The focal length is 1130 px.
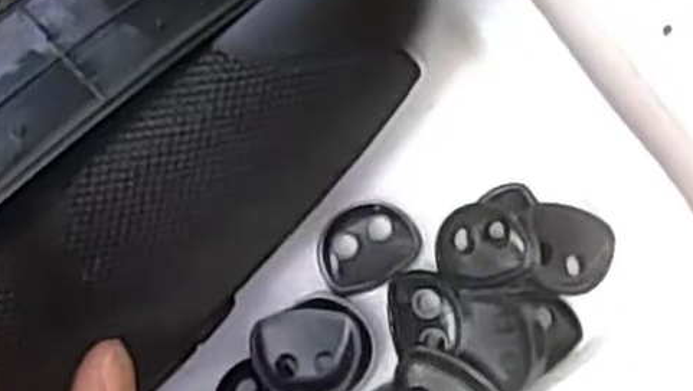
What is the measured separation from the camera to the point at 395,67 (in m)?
0.319

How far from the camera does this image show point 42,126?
0.819ft

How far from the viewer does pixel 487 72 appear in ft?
1.292

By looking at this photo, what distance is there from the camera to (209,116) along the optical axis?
0.285 meters

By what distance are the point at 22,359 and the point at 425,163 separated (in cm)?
17.7

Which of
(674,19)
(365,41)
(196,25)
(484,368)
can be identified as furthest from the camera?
(674,19)

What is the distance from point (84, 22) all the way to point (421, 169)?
17.6 cm

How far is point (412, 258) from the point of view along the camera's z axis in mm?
394

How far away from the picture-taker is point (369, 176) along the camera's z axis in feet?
1.338

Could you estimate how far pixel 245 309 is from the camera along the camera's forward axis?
401 millimetres

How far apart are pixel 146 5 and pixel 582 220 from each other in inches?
7.64

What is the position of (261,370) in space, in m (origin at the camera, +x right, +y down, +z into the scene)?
(-0.029, 0.058, 0.382)

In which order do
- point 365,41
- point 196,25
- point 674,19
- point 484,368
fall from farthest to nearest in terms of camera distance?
point 674,19, point 484,368, point 365,41, point 196,25

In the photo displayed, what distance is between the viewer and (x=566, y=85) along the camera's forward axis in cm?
38.8

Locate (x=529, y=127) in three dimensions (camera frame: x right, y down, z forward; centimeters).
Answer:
(6.4, -2.4, 39.8)

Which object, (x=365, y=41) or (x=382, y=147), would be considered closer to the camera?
(x=365, y=41)

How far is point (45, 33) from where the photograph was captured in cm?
25.3

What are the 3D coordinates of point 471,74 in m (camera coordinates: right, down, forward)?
(0.044, -0.042, 0.397)

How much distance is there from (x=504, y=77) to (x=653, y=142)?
0.076 m

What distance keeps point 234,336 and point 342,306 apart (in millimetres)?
41

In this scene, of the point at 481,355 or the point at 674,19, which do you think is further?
the point at 674,19

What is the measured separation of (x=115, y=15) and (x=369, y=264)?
16.3cm
